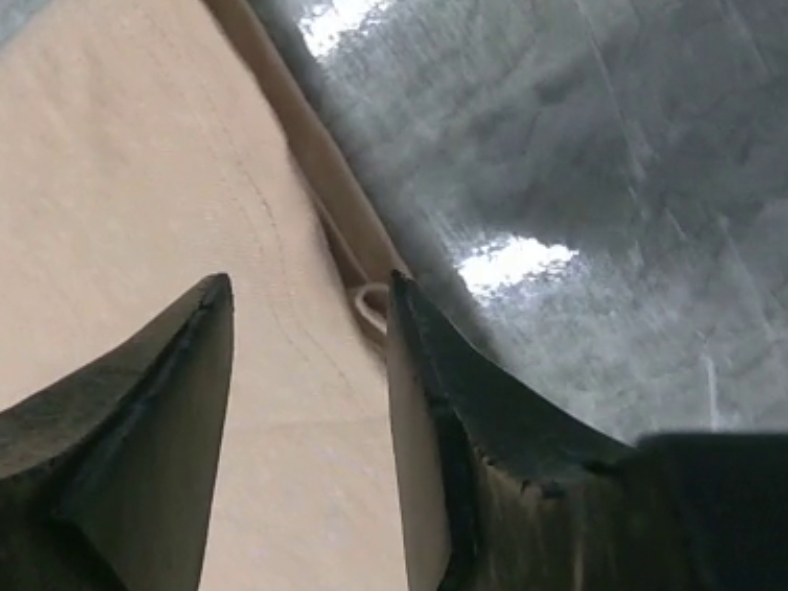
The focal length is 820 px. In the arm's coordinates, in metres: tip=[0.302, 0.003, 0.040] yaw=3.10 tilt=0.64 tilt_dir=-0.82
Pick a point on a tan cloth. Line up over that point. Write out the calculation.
Tan cloth: pixel (107, 166)
Where the gripper would land: (373, 234)
Gap right in the picture ≈ -0.070 m
Gap up in the picture ≈ 0.003 m
Picture right, in the arm's axes = (cos(yaw), sin(yaw)) = (cos(3.10), sin(3.10)) = (-0.999, 0.042)
Picture up, in the arm's axes = (-sin(yaw), cos(yaw)) = (-0.042, -0.999)
Move = gap right × picture right + gap up × picture up = -0.070 × (-0.999, 0.042) + 0.003 × (-0.042, -0.999) = (0.070, -0.006) m
New position = tip + move = (0.302, 0.003) + (0.070, -0.006) = (0.372, -0.003) m
Length of the move = √(0.070² + (-0.006)²) = 0.070 m
Lined up before the move (within 0.02 m)? 0.070 ≥ 0.02, so no
